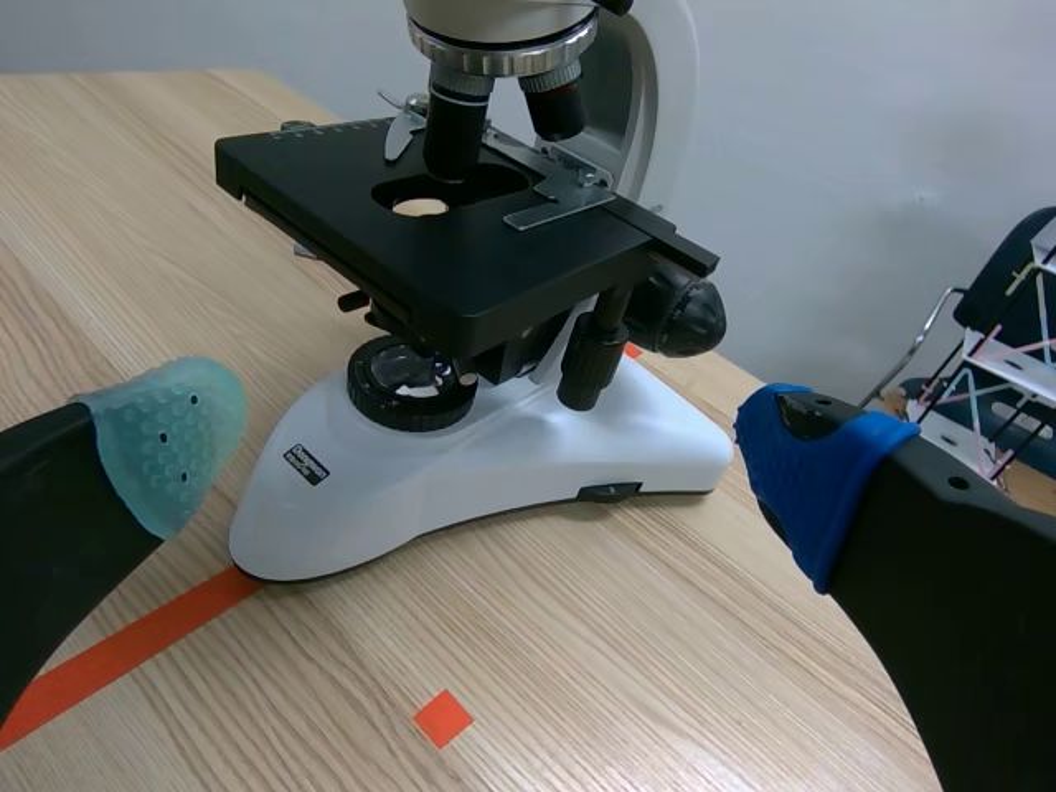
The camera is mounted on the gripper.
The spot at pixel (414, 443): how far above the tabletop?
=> Its height is 73mm.
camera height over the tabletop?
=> It's 295mm up.
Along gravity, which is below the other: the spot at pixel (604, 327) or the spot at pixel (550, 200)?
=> The spot at pixel (604, 327) is lower.
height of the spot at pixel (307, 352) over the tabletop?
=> It's 0mm up.
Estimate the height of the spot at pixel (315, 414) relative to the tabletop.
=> Its height is 64mm.
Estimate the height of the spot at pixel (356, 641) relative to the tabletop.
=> Its height is 0mm.
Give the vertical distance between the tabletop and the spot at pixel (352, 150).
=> Its height is 183mm.
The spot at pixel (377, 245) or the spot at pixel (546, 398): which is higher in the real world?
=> It's the spot at pixel (377, 245).
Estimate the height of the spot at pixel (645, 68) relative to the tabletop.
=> It's 244mm up.
